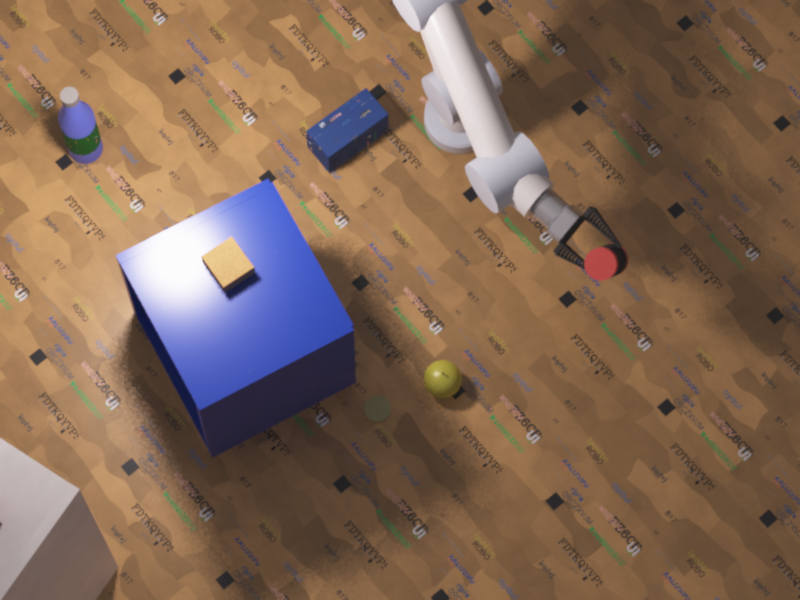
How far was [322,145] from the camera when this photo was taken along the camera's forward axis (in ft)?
13.45

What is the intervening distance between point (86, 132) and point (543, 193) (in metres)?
0.78

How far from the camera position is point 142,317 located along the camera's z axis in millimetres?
4065

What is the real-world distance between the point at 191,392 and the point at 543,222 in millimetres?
628

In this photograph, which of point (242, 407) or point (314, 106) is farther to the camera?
point (314, 106)

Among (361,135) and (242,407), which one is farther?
(361,135)

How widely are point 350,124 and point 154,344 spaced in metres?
0.50

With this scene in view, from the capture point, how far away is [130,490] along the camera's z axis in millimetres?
3989

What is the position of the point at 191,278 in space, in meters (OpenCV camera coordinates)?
(-0.326, -0.034, 3.795)

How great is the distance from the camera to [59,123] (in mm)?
4040

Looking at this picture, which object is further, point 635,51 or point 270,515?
point 635,51

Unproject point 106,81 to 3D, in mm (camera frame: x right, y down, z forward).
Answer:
(-510, -380, 4215)

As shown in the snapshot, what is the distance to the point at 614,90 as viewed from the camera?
166.00 inches

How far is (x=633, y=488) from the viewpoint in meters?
4.00

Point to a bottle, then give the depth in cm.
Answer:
(79, 128), 402.8 cm

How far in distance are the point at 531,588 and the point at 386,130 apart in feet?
2.73

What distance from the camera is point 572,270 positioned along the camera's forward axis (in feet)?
13.49

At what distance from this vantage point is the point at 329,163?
4.12 metres
